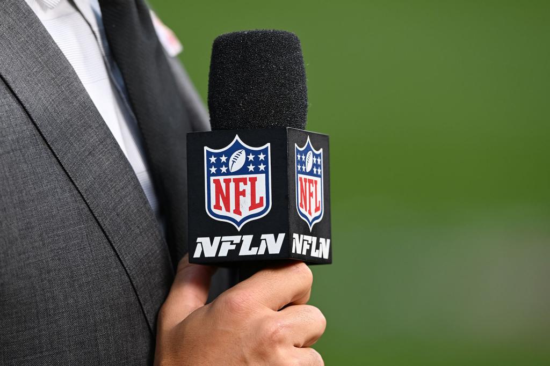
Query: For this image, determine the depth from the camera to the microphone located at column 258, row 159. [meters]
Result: 0.505 meters
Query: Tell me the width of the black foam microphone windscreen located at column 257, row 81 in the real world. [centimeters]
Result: 6.0 centimeters
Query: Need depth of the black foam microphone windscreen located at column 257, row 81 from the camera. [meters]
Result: 0.534 meters
